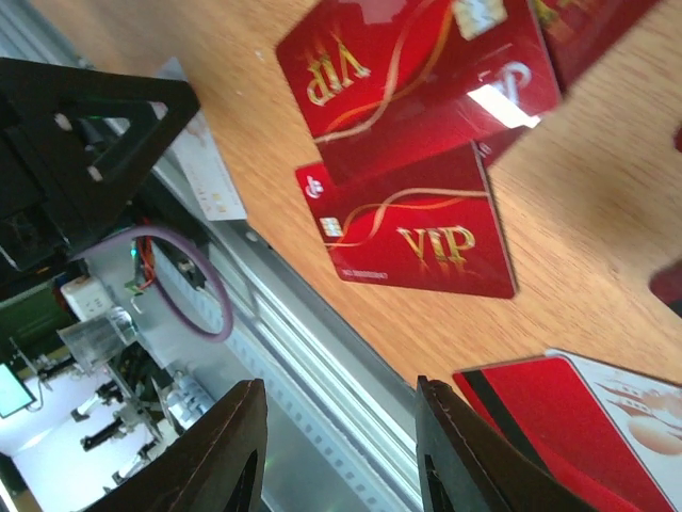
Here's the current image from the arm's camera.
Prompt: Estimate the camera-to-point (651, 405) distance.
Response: 11.0 cm

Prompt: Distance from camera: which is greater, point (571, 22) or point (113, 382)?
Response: point (113, 382)

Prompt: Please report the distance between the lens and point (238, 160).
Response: 20.4 cm

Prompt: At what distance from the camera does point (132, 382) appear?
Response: 305.4 cm

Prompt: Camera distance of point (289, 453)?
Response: 39.3 cm

